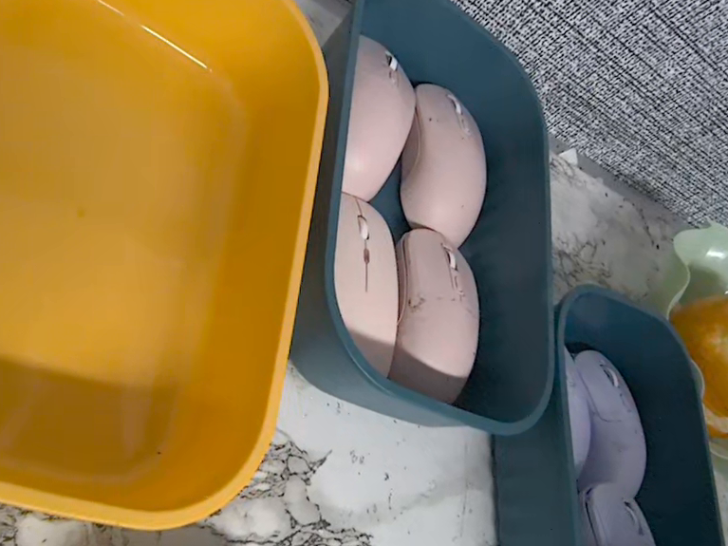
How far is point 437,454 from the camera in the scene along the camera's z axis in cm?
38.1

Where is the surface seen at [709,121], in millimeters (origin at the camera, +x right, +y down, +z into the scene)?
(295, -122, 596)

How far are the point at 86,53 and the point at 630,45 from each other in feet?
1.34

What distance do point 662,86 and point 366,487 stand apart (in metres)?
0.41

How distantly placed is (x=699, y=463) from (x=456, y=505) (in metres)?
0.17

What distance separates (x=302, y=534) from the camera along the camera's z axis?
307mm

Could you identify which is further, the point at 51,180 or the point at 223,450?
the point at 51,180

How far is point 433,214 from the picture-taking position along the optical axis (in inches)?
15.83

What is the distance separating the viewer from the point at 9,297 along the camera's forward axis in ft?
0.81

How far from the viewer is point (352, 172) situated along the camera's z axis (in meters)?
0.37

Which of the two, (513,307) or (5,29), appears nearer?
(5,29)

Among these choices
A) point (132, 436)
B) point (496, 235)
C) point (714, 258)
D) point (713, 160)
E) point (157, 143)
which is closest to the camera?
point (132, 436)

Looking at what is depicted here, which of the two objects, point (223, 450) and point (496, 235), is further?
point (496, 235)

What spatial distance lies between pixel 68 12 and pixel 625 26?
0.40m

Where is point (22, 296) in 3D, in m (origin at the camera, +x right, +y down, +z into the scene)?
(-0.142, 0.009, 0.249)

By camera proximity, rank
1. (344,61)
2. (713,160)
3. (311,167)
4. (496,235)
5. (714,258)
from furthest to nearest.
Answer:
(713,160)
(714,258)
(496,235)
(344,61)
(311,167)

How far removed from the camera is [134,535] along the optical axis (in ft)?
0.84

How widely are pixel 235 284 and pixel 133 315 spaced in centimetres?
4.8

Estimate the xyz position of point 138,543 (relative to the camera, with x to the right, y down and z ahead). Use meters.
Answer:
(-0.096, 0.107, 0.256)

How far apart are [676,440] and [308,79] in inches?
13.32

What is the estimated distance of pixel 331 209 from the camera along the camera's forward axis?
0.29 m

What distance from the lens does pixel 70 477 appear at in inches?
9.51

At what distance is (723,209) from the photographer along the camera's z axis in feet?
2.34
